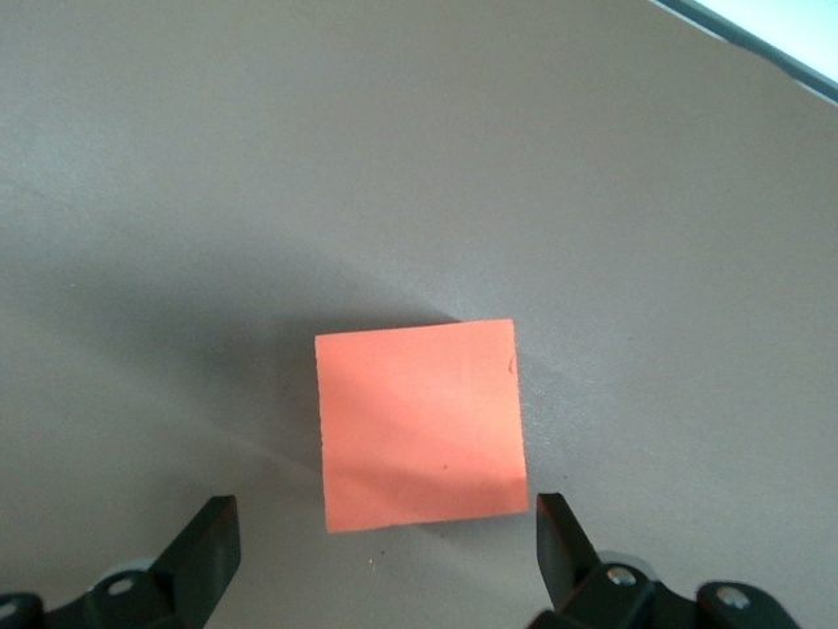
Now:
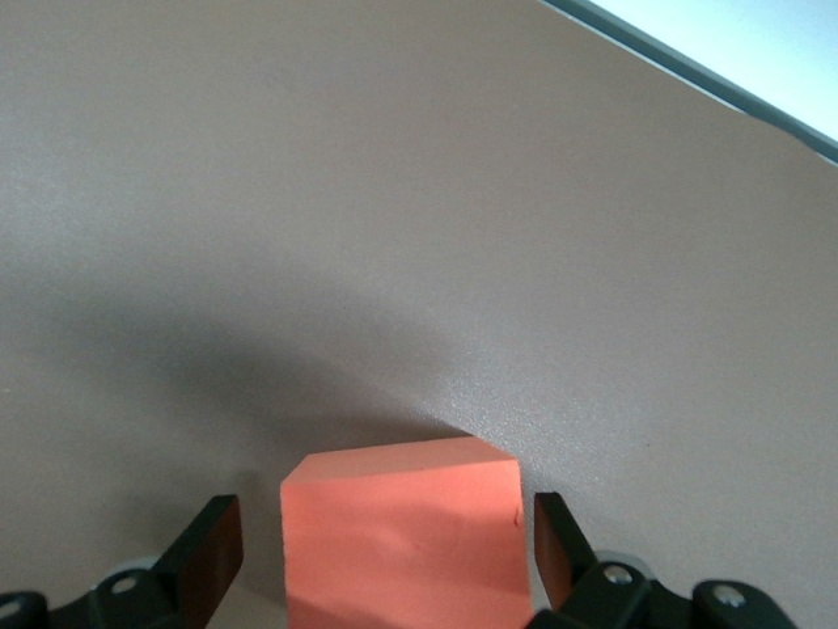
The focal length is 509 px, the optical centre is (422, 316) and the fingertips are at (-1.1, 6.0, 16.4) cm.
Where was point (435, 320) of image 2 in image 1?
[442, 228]
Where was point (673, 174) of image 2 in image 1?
[660, 99]
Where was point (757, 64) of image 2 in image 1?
out of view
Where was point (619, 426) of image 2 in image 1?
[606, 322]
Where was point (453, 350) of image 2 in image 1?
[457, 254]
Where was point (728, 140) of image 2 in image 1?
[711, 67]
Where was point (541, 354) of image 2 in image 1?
[536, 258]
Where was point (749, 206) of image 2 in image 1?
[729, 127]
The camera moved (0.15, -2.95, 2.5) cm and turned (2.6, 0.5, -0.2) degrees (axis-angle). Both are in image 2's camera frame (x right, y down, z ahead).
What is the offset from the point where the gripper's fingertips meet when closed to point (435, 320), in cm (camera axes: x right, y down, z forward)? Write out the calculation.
In image 1: (442, 228)
Lens distortion: small
Corrected for the turn = (442, 228) rotated by (-2.6, -0.5, 0.2) degrees = (438, 252)
Shift in y = 252 − 320 = -68 px
Pixels from centre = 252 − 316 = -64 px
Depth = (focal length × move down − pixels from centre × move ahead) / shift = (509 × (-2.95) − (-64) × 2.5) / (-68) = (-1501.55 − (-160)) / (-68) = -1341.55 / (-68) = 19.7 cm
Right of the camera = (x − centre x) × depth / focal length = (435 − 422) × 19.7 / 509 = 0.5 cm
Down from the camera = (y − centre y) × depth / focal length = (320 − 316) × 19.7 / 509 = 0.2 cm
From the fingertips = (right, down, depth) − fingertips = (0.5, 0.2, 19.7) − (-1.1, 6.0, 16.4) = (1.6, -5.8, 3.3) cm
Would the fingertips close on that exact spot? no
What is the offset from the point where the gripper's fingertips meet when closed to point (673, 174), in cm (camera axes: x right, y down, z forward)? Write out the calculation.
In image 1: (660, 99)
Lens distortion: small
Corrected for the turn = (660, 99) rotated by (-2.6, -0.5, 0.2) degrees = (651, 127)
Shift in y = 127 − 174 = -47 px
Pixels from centre = 127 − 316 = -189 px
Depth = (focal length × move down − pixels from centre × move ahead) / shift = (509 × (-2.95) − (-189) × 2.5) / (-47) = (-1501.55 − (-472.5)) / (-47) = -1029.05 / (-47) = 21.9 cm
Right of the camera = (x − centre x) × depth / focal length = (673 − 422) × 21.9 / 509 = 10.8 cm
Down from the camera = (y − centre y) × depth / focal length = (174 − 316) × 21.9 / 509 = -6.1 cm
From the fingertips = (right, down, depth) − fingertips = (10.8, -6.1, 21.9) − (-1.1, 6.0, 16.4) = (11.9, -12.1, 5.5) cm
Would the fingertips close on that exact spot? no
